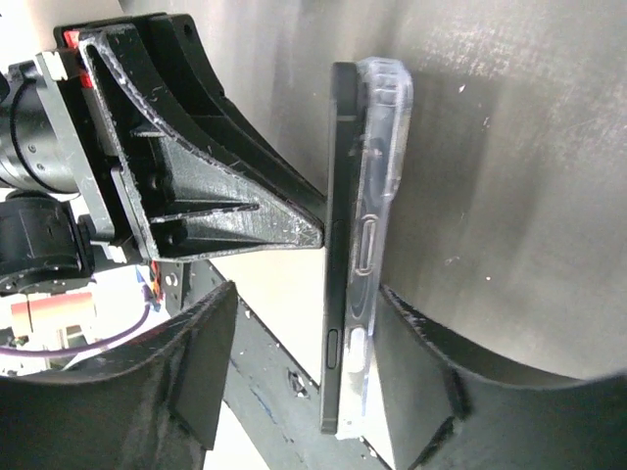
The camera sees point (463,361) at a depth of 76mm.
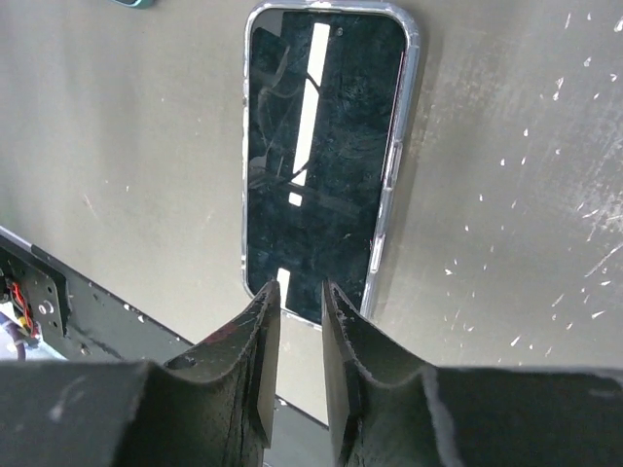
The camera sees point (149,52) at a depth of 206mm.
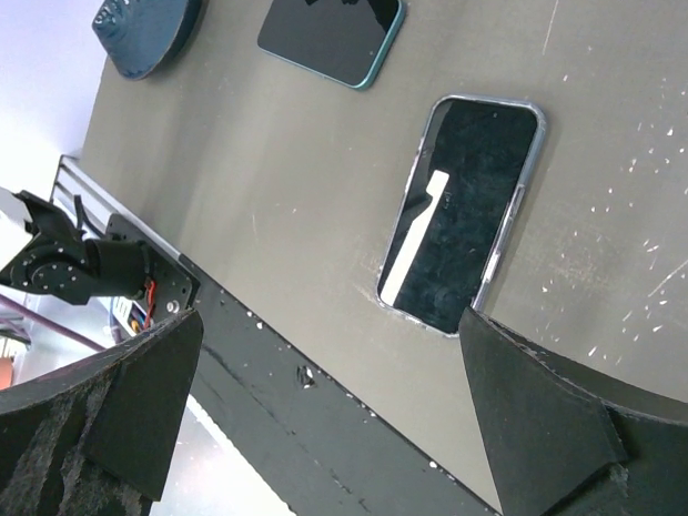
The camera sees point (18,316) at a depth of 696mm.
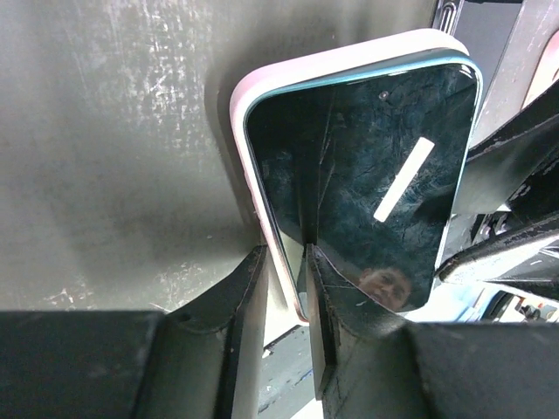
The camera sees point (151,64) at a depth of 85mm.
